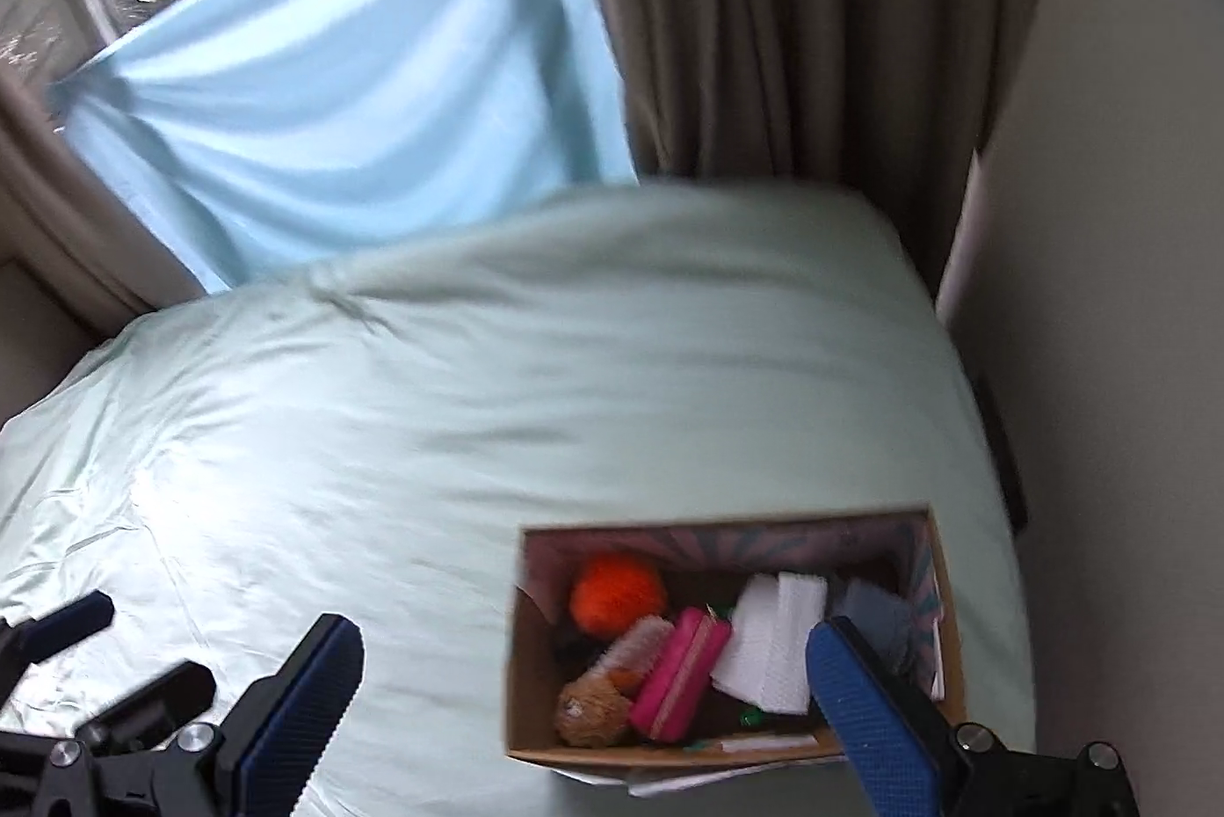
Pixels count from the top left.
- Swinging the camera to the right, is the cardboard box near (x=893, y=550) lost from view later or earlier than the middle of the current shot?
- later
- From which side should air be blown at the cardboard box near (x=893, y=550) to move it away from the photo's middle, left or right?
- left
